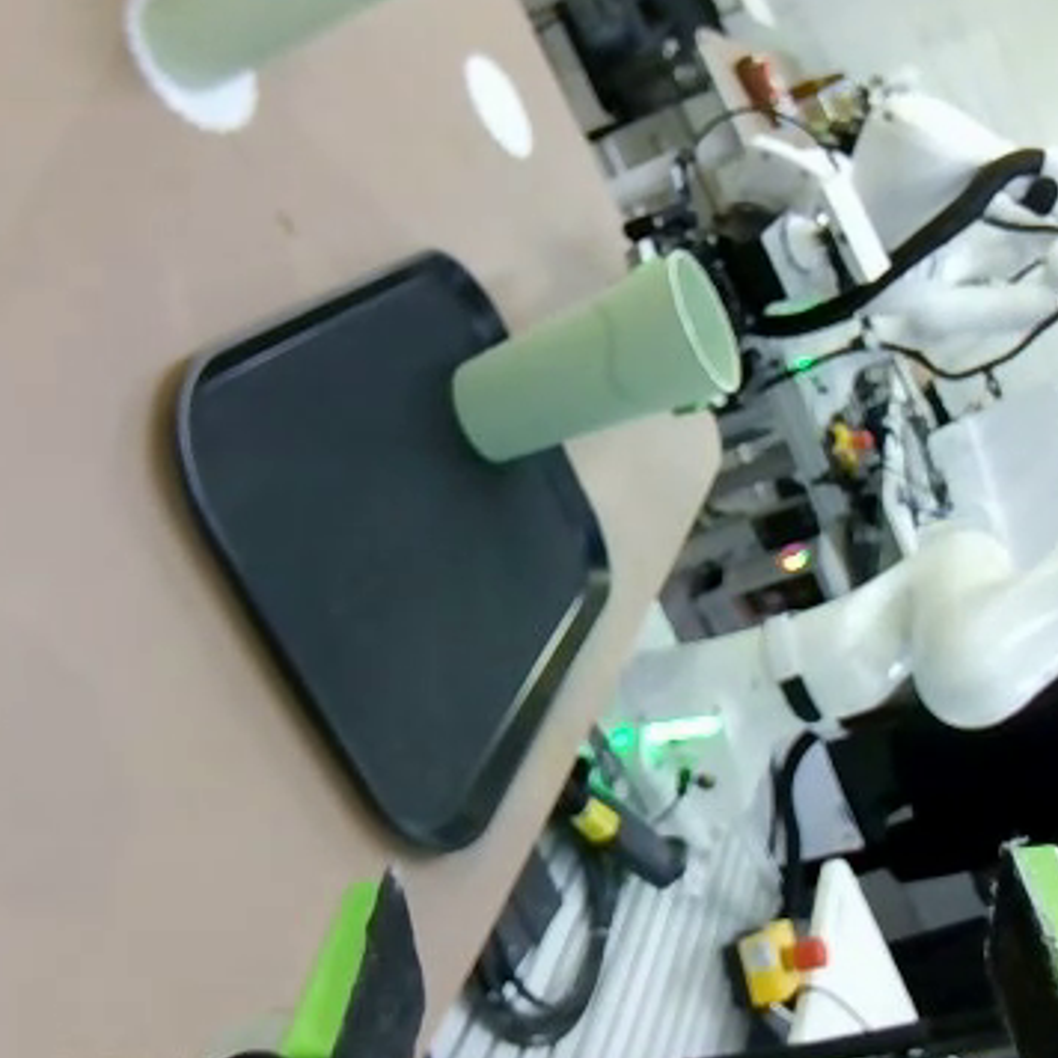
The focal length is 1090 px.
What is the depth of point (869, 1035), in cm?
71.0
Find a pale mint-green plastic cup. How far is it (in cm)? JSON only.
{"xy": [649, 346], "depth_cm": 59.3}
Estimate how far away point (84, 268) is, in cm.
40.6
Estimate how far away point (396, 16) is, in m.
0.76
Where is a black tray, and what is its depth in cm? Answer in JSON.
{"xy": [420, 583], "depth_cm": 56.3}
